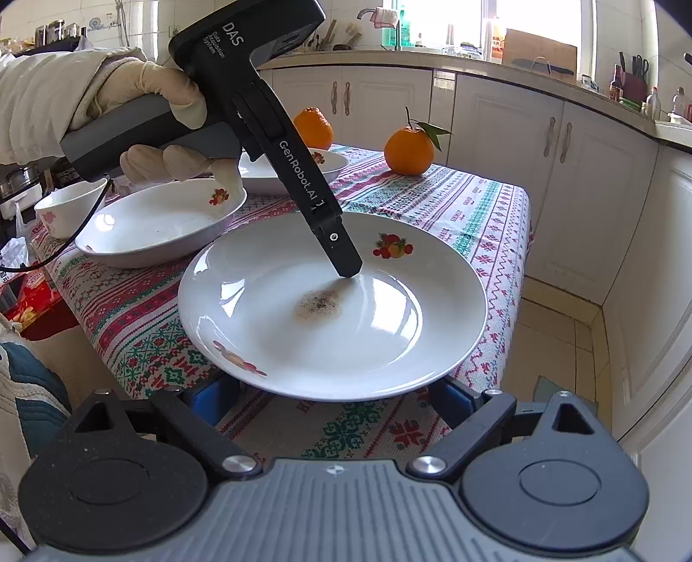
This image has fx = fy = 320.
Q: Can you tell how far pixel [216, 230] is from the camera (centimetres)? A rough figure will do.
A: Roughly 25 cm
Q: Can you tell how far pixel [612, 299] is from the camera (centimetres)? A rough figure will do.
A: Roughly 85 cm
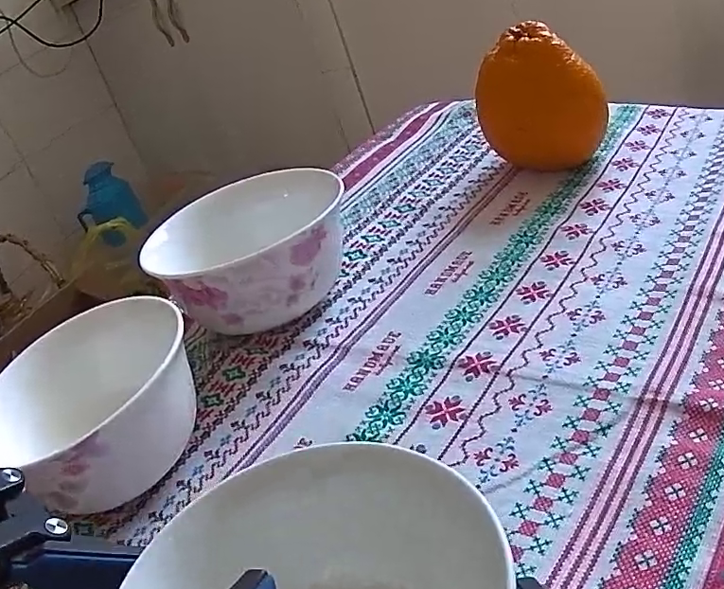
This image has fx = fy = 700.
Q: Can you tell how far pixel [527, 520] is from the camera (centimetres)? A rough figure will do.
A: Roughly 22 cm
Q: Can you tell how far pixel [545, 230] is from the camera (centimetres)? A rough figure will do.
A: Roughly 37 cm
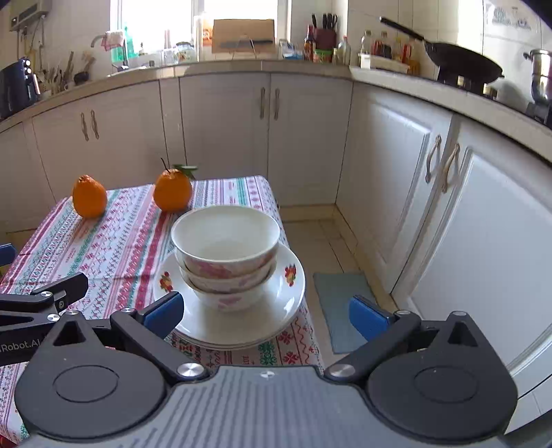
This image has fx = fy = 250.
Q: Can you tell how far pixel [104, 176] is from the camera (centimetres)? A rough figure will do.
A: Roughly 107 cm
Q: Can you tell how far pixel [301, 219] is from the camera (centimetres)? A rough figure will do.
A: Roughly 140 cm
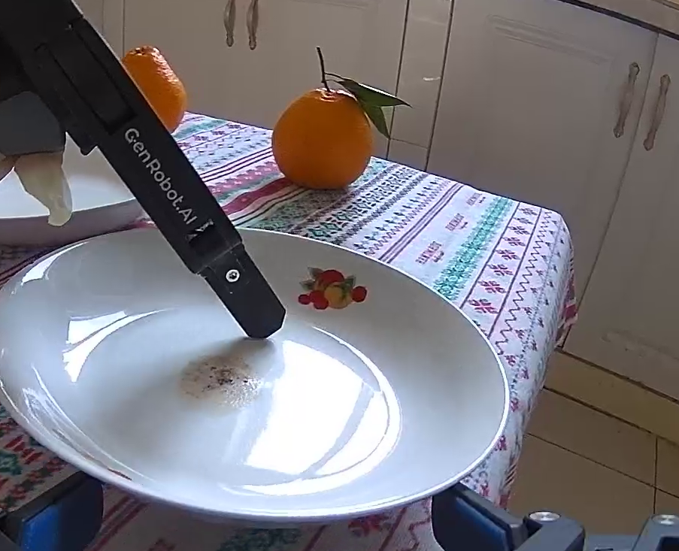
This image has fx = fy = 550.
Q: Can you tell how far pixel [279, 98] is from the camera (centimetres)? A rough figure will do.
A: Roughly 121 cm
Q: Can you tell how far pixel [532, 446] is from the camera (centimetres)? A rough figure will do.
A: Roughly 102 cm
